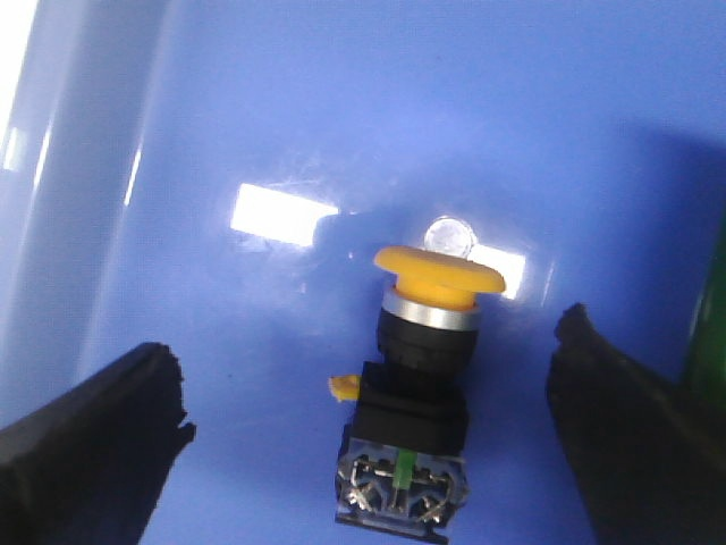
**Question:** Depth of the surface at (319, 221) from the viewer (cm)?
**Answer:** 18.0

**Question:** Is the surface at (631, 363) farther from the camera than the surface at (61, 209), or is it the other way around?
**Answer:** surface at (61, 209)

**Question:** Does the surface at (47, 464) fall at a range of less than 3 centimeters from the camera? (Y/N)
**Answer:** N

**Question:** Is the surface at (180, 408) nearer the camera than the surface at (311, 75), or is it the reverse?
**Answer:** surface at (180, 408)

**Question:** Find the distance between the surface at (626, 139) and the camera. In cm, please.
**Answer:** 17.6

